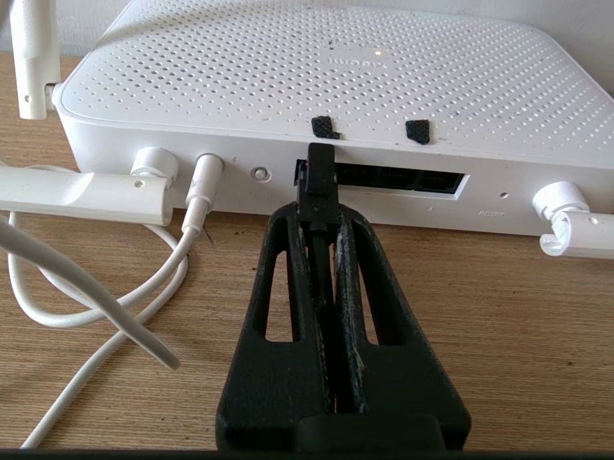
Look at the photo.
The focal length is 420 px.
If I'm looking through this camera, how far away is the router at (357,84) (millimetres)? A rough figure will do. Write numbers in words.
One hundred fifty-eight millimetres.
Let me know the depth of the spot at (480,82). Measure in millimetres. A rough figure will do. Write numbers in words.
One hundred sixty-seven millimetres.
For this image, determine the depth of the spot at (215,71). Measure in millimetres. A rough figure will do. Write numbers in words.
One hundred fifty-two millimetres.
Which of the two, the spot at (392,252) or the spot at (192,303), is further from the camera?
The spot at (392,252).
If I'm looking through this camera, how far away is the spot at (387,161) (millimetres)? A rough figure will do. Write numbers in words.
One hundred thirty-six millimetres.
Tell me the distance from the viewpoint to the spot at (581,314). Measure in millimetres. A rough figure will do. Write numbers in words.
One hundred forty-five millimetres.
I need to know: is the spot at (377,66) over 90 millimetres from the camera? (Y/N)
Y.
